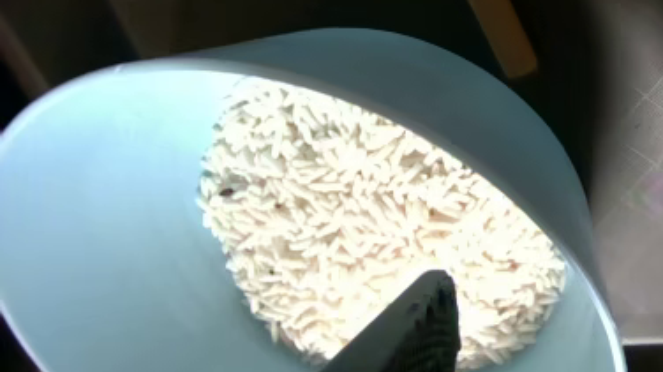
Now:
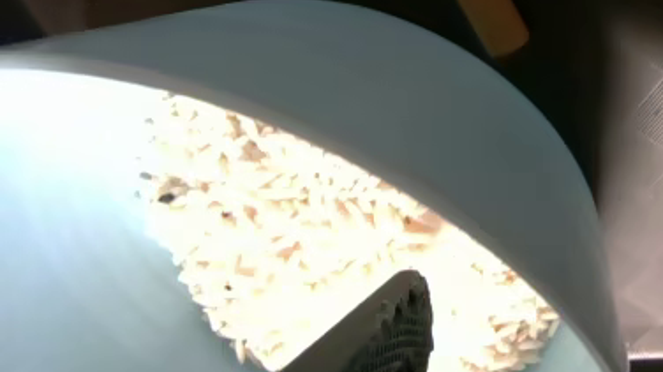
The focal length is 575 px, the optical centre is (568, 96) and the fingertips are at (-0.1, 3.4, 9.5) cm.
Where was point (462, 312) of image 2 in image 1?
[473, 296]
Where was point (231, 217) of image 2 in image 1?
[284, 208]
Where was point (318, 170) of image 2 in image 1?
[361, 167]
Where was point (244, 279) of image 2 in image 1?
[288, 263]
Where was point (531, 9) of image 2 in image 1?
[540, 41]
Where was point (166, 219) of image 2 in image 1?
[222, 211]
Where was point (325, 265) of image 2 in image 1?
[361, 249]
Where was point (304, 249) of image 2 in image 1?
[344, 235]
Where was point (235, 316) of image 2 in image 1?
[274, 299]
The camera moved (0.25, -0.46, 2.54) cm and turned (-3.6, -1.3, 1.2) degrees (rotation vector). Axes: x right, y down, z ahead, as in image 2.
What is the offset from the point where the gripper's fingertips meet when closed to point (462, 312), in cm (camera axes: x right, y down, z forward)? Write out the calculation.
Match in image 1: (473, 296)
Lens distortion: small
With the camera's turn undone = (473, 296) rotated by (3.6, 1.3, -1.2) degrees = (492, 257)
Parallax in y = 257 - 312 = -55 px
Pixels from centre = 257 - 96 = 161 px
Depth = (focal length · move down - pixels from centre · move ahead) / parallax = (575 · (-0.46) - 161 · 2.54) / (-55) = (-264.5 - 408.94) / (-55) = -673.44 / (-55) = 12.2 cm
Right of the camera = (x - centre x) · depth / focal length = (462 - 568) · 12.2 / 575 = -2.2 cm
Down from the camera = (y - centre y) · depth / focal length = (312 - 96) · 12.2 / 575 = 4.6 cm
From the fingertips = (right, down, depth) - fingertips = (-2.2, 4.6, 12.2) - (-0.1, 3.4, 9.5) = (-2.1, 1.2, 2.7) cm
Is that point where the fingertips would close? no
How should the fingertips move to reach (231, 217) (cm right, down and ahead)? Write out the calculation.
Match in image 1: (284, 208)
Lens distortion: small
With the camera's turn undone = (284, 208) rotated by (3.6, 1.3, -1.2) degrees = (305, 176)
Parallax in x = 305 - 231 = 74 px
Pixels from centre = 305 - 568 = -263 px
Depth = (focal length · move right - pixels from centre · move ahead) / parallax = (575 · 0.25 - (-263) · 2.54) / 74 = (143.75 - (-668.02)) / 74 = 811.77 / 74 = 11.0 cm
Right of the camera = (x - centre x) · depth / focal length = (231 - 568) · 11.0 / 575 = -6.4 cm
Down from the camera = (y - centre y) · depth / focal length = (217 - 96) · 11.0 / 575 = 2.3 cm
From the fingertips = (right, down, depth) - fingertips = (-6.4, 2.3, 11.0) - (-0.1, 3.4, 9.5) = (-6.3, -1.1, 1.5) cm
Is that point where the fingertips would close? no
